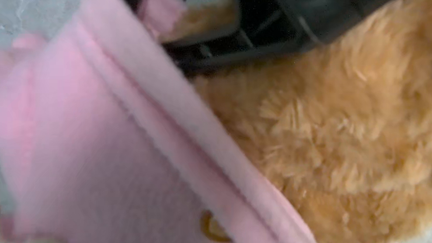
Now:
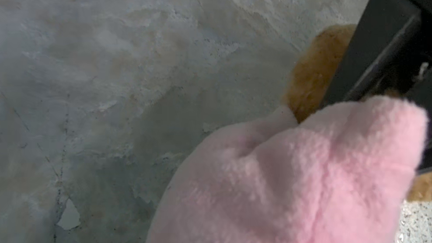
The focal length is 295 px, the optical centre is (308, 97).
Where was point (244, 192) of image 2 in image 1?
moved
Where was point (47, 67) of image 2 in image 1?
hidden
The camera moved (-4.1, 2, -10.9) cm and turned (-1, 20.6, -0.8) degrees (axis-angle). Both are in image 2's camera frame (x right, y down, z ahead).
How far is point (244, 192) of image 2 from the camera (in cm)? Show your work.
Same point in image 1: it moved, so can't triangulate
Estimated depth ≈ 8.1 cm
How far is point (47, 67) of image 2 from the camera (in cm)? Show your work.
Same point in image 1: hidden, so can't triangulate
Estimated depth ≈ 25.9 cm
